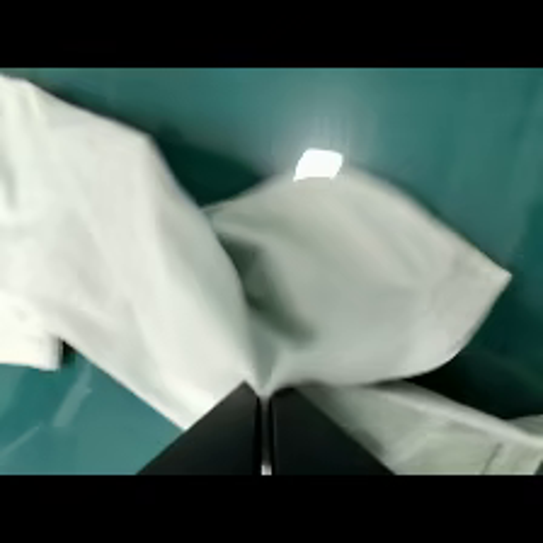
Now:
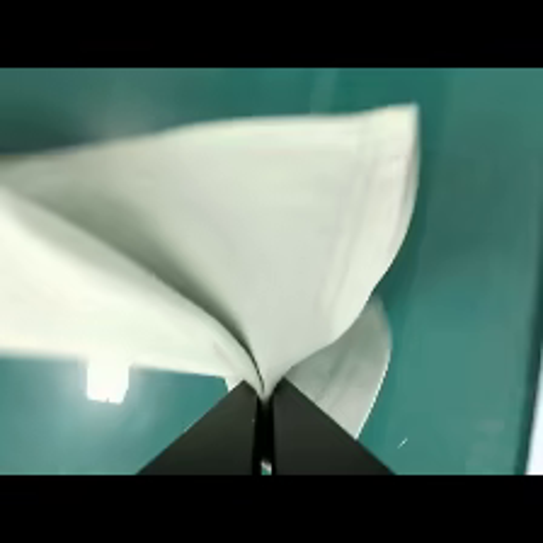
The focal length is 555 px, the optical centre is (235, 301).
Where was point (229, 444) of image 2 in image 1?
on the gripper
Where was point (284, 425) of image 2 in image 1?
on the gripper
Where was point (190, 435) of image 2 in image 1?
on the gripper
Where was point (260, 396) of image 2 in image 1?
on the gripper
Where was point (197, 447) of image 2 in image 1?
on the gripper
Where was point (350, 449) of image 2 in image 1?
on the gripper
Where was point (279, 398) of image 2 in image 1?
on the gripper
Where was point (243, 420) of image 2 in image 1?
on the gripper
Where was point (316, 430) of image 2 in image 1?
on the gripper
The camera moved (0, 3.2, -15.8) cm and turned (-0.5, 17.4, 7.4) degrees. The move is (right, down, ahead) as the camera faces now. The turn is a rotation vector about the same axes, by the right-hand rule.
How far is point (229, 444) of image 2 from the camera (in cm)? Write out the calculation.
Same point in image 1: it moves with the camera, so can't triangulate
Depth ≈ 11.7 cm
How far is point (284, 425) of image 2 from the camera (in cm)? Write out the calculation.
Same point in image 1: it moves with the camera, so can't triangulate
Depth ≈ 12.8 cm
